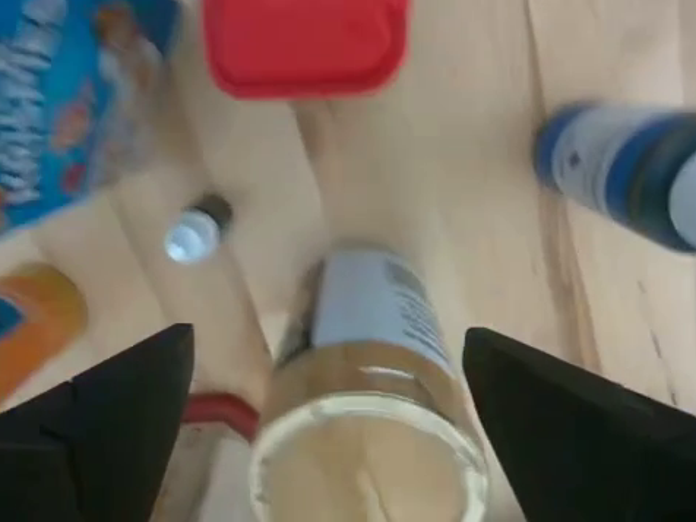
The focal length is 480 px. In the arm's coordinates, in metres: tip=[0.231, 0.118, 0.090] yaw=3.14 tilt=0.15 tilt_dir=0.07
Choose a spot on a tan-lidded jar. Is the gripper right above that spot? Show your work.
Tan-lidded jar: at (370, 391)
Where the gripper would land: (354, 219)
Offset right in the image: about 0.008 m
Offset up in the image: about -0.010 m
Image right, in the arm's axes = (cos(yaw), sin(yaw)) = (cos(3.14), sin(3.14)) = (-1.000, 0.002)
Image up, in the arm's axes = (-sin(yaw), cos(yaw)) = (-0.002, -1.000)
Move = offset right * image right + offset up * image up = 0.008 * (-1.000, 0.002) + (-0.010) * (-0.002, -1.000) = (-0.008, 0.010) m
Goal = tip + move = (0.231, 0.118) + (-0.008, 0.010) = (0.223, 0.128) m
Distance to move = sqrt((-0.008)^2 + 0.010^2) = 0.013 m
Lined up (within 0.02 m)? 0.013 < 0.02, so yes
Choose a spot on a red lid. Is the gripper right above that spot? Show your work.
Red lid: at (304, 38)
Where the gripper would land: (354, 219)
Offset right in the image: about -0.011 m
Offset up in the image: about 0.065 m
Image right, in the arm's axes = (cos(yaw), sin(yaw)) = (cos(3.14), sin(3.14)) = (-1.000, 0.002)
Image up, in the arm's axes = (-sin(yaw), cos(yaw)) = (-0.002, -1.000)
Move = offset right * image right + offset up * image up = -0.011 * (-1.000, 0.002) + 0.065 * (-0.002, -1.000) = (0.011, -0.065) m
Goal = tip + move = (0.231, 0.118) + (0.011, -0.065) = (0.242, 0.053) m
Distance to move = sqrt(0.011^2 + (-0.065)^2) = 0.066 m
Lined up (within 0.02 m)? 0.066 >= 0.02, so no
